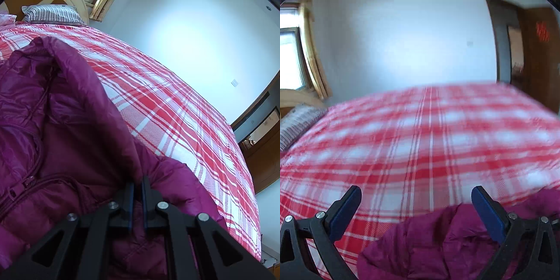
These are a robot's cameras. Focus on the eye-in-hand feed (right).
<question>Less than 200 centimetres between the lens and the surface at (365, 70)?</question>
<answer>yes</answer>
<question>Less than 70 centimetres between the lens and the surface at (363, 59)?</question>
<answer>no</answer>
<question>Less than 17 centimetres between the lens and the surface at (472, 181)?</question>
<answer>no</answer>
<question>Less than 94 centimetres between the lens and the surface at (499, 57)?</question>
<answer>no</answer>
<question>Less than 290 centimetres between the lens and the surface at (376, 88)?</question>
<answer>yes</answer>
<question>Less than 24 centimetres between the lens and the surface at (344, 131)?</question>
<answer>no</answer>
